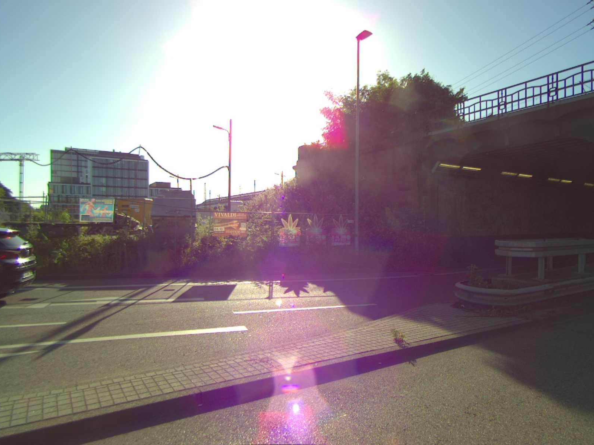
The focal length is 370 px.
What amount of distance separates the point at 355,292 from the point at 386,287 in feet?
4.58

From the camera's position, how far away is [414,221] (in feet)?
52.2

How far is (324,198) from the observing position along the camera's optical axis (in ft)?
57.7

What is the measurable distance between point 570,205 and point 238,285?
2428cm

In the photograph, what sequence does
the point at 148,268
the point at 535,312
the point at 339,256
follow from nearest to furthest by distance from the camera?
the point at 535,312 < the point at 148,268 < the point at 339,256

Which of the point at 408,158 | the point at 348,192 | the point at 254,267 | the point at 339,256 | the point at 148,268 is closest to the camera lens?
the point at 148,268

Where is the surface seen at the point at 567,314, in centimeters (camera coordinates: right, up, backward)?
(521, -170, -725)

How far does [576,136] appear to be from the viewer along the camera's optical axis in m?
12.2

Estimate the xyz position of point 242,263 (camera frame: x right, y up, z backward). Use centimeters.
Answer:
(-186, -135, -1228)

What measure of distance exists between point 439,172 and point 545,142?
395 cm

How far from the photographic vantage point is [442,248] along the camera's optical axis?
54.4 feet

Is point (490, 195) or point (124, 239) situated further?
point (490, 195)

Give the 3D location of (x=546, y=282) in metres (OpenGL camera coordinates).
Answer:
(5.13, -1.18, -7.73)

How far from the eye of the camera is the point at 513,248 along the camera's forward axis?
25.4 feet

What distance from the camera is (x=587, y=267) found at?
946cm

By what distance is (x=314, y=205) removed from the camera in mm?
17010

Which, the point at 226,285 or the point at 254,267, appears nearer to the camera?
the point at 226,285

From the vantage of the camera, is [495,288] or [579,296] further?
[579,296]

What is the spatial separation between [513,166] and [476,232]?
13.7ft

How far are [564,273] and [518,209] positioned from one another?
44.7 feet

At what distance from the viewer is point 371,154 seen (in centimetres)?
1879

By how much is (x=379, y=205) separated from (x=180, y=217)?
9.06m

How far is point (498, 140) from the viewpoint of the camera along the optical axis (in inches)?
565
